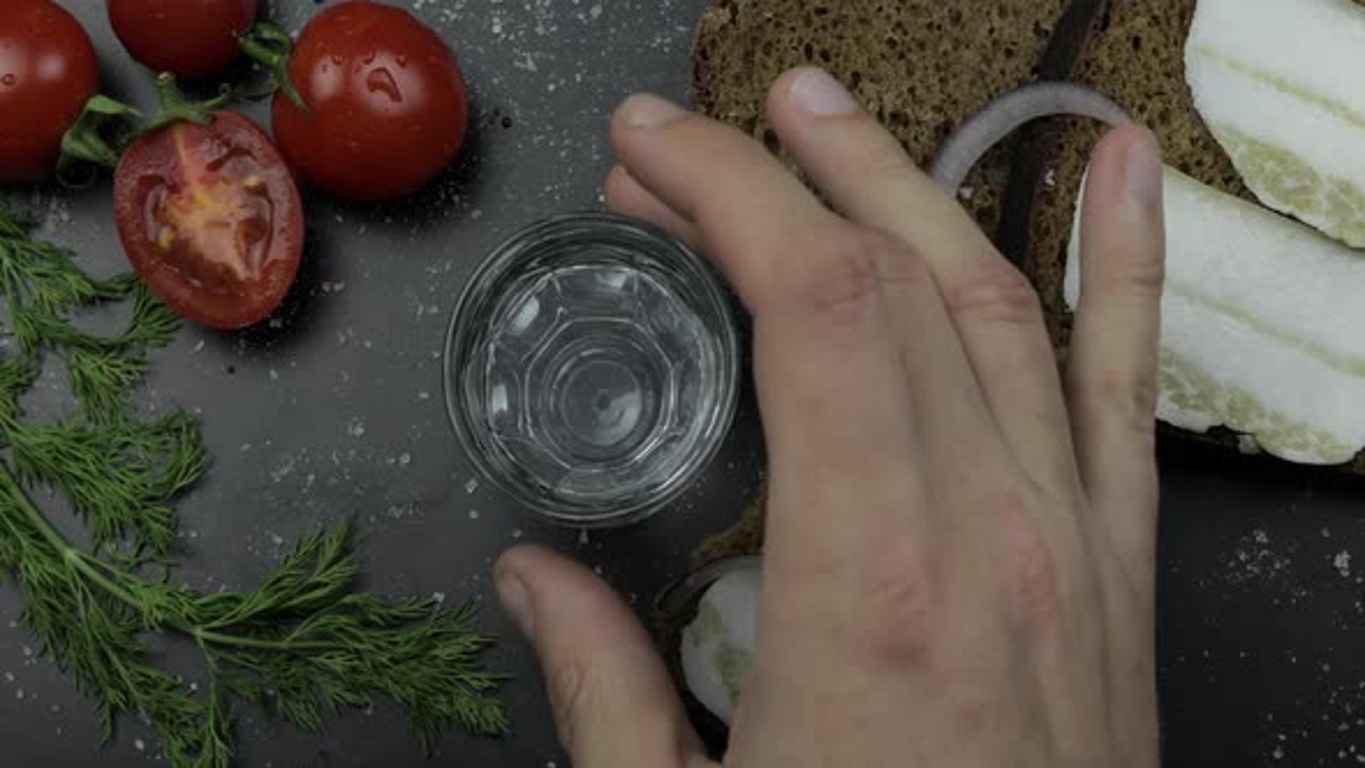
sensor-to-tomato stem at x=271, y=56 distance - 16.7 inches.
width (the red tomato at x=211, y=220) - 1.3 inches.
